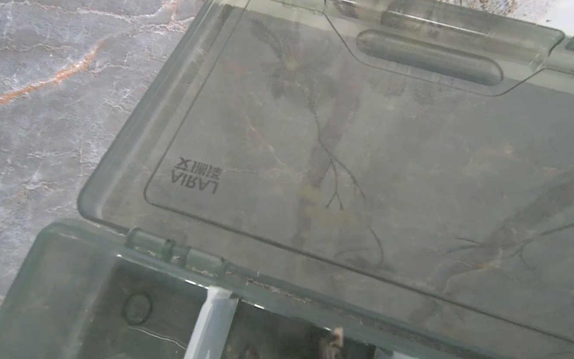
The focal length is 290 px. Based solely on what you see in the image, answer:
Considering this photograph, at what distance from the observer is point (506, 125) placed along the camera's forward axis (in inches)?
7.34

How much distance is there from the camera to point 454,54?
0.206m

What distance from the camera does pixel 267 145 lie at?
18.2 centimetres

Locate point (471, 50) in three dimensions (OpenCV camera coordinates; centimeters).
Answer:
(12.6, -8.2, 20.6)

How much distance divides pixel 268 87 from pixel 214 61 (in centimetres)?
4.2

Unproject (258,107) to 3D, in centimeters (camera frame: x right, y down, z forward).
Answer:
(-1.8, -4.3, 19.1)

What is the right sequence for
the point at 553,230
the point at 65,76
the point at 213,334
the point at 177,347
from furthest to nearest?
1. the point at 65,76
2. the point at 553,230
3. the point at 177,347
4. the point at 213,334

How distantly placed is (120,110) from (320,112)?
0.128 metres

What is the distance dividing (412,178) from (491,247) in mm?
53

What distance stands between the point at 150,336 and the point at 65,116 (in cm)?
14.1

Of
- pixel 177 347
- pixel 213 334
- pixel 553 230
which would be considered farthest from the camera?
pixel 553 230

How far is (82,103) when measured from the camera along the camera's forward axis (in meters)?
0.194

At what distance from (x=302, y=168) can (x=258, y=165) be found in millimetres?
26

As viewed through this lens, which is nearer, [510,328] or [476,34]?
[510,328]

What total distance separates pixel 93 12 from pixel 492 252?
11.80 inches

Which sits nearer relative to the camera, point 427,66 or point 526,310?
point 526,310

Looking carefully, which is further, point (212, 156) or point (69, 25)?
point (69, 25)

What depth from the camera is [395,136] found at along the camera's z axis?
184 mm

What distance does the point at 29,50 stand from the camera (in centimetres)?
20.8

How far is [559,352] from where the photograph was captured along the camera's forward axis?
5.48 inches

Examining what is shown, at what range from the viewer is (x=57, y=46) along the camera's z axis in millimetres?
209

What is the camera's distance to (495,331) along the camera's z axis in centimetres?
14.3

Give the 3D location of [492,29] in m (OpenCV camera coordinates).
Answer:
(0.141, -0.095, 0.206)
